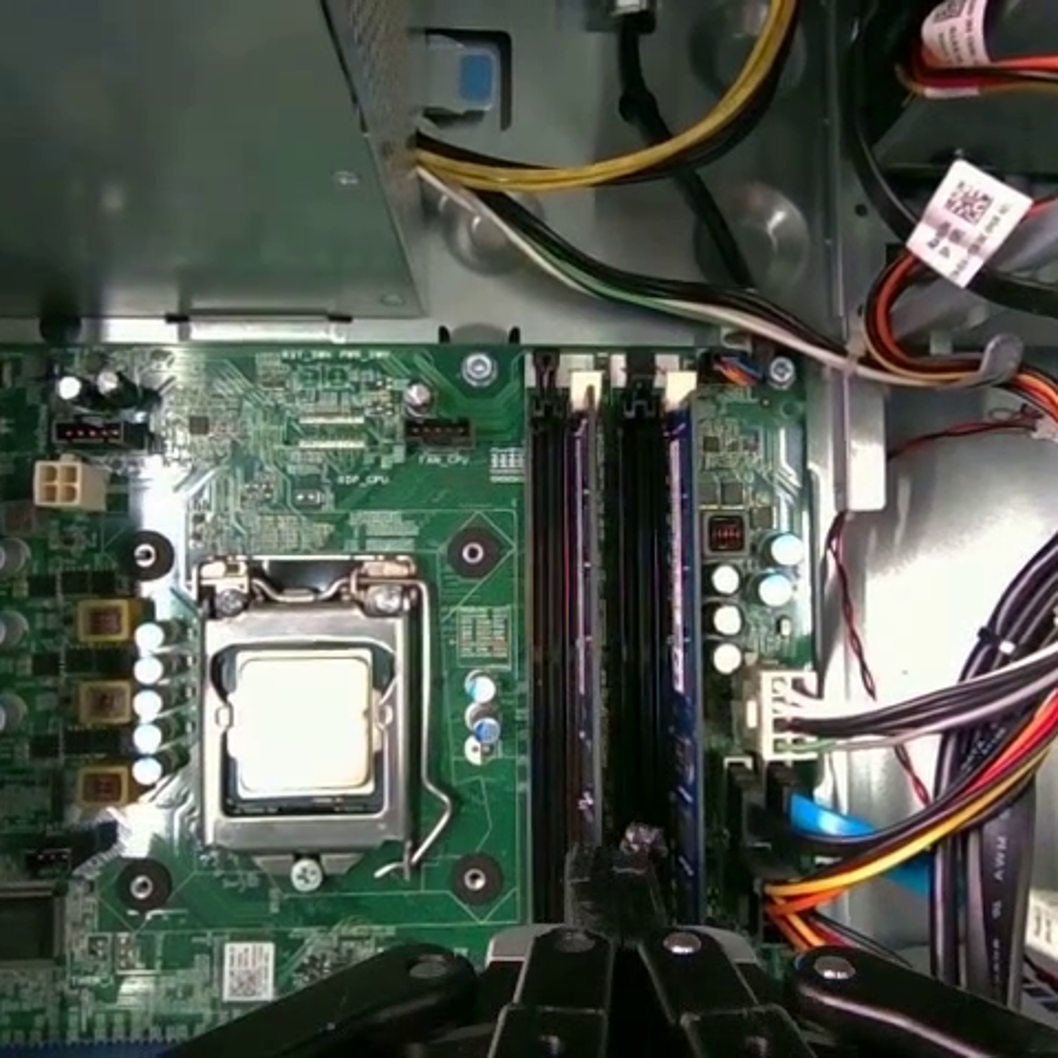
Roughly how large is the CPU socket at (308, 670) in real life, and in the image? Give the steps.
Physical span ≈ 6.6 cm
Endpoints: (306, 559), (312, 852)
Apparent span = √((312 - 306)² + (852 - 559)²) = 293 px
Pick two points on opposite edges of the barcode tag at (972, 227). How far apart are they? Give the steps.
Physical span ≈ 1.3 cm
Endpoints: (931, 200), (999, 245)
Apparent span = √((999 - 931)² + (245 - 200)²) = 82 px
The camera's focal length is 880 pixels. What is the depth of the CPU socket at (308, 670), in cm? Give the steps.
Distance from the camera = focal length × physical span / apparent span = 880 × 6.6 / 293 = 19.8 cm
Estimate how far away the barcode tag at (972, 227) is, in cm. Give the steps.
Distance from the camera = focal length × physical span / apparent span = 880 × 1.3 / 82 = 14.0 cm
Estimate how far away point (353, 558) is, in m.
0.199
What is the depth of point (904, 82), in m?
0.177
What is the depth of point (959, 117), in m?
0.196
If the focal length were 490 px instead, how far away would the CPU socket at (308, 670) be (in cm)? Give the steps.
Distance from the camera = focal length × physical span / apparent span = 490 × 6.6 / 293 = 11.0 cm
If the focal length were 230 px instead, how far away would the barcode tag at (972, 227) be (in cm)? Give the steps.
Distance from the camera = focal length × physical span / apparent span = 230 × 1.3 / 82 = 3.6 cm
